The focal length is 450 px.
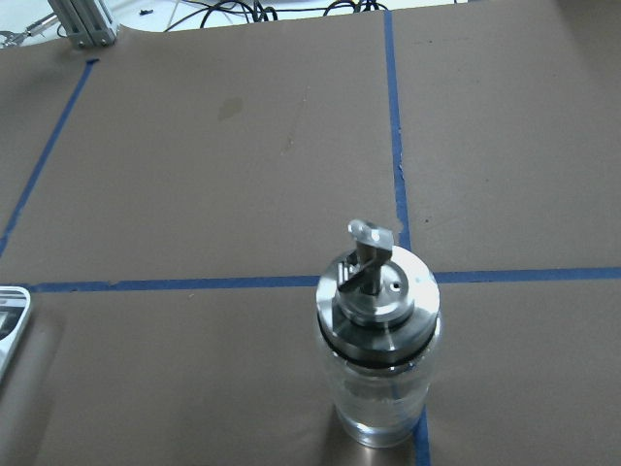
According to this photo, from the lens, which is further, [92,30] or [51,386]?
[92,30]

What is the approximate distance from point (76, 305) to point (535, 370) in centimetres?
37.7

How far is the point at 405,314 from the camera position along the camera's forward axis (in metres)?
0.175

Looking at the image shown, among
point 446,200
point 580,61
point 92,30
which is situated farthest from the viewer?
point 92,30

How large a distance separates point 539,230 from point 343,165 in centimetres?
18.8

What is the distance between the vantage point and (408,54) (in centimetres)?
53.7

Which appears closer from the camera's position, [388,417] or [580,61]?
[388,417]

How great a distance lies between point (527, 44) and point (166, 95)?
433 mm

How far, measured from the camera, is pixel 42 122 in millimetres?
548

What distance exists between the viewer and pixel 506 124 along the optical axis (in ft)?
1.493

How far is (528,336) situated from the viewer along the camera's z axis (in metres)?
0.334

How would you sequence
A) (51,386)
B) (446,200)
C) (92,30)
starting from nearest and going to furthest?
(51,386), (446,200), (92,30)

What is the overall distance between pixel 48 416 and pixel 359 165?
34.2 cm

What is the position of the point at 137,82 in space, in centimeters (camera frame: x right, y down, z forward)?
(-22.2, -19.0, 57.1)

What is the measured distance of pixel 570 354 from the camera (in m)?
0.323

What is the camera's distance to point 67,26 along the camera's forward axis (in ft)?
1.944

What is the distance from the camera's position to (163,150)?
1.622 ft

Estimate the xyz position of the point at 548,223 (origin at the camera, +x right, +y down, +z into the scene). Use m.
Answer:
(0.204, -0.007, 0.385)

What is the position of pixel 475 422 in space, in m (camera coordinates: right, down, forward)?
(0.112, 0.130, 0.305)

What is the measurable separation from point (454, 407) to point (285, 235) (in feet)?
0.649

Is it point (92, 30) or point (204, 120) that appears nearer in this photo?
point (204, 120)

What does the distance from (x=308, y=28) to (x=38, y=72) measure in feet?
1.221

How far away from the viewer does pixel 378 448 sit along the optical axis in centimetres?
30.3
